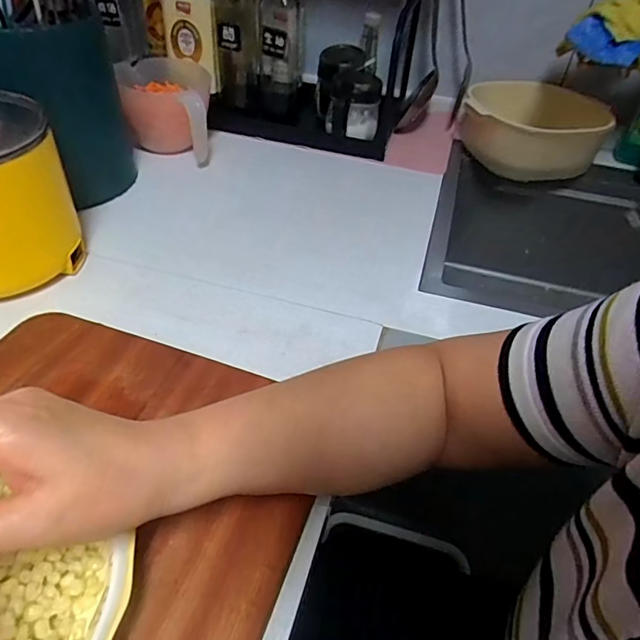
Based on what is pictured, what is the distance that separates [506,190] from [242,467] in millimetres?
740

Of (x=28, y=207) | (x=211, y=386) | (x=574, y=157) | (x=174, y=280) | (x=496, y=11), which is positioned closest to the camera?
(x=211, y=386)

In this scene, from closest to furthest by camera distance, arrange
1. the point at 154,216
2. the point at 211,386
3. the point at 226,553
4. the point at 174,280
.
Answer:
1. the point at 226,553
2. the point at 211,386
3. the point at 174,280
4. the point at 154,216

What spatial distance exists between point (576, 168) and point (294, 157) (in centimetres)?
44.0

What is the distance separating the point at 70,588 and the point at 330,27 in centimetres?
87.1

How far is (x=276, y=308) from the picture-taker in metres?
0.52

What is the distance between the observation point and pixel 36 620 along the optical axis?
9.96 inches

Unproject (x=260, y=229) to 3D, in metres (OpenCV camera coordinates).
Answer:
(-0.076, -0.116, 0.635)

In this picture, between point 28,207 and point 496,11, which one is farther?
point 496,11

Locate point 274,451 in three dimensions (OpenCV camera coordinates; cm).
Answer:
(-2.6, 7.6, 28.6)

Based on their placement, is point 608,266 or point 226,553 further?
point 608,266

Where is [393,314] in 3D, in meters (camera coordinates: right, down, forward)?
(0.079, -0.006, 0.531)

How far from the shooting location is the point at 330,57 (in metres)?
0.82

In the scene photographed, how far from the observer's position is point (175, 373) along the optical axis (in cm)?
40.8

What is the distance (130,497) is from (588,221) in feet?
2.73

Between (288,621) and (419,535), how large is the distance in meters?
0.64

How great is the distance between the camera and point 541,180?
78.8 centimetres

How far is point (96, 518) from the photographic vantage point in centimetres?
22.3

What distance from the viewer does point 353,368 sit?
357 millimetres

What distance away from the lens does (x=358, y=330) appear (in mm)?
506

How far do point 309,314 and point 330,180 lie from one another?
30.1 centimetres

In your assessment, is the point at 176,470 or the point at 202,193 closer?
the point at 176,470

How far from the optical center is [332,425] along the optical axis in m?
0.31
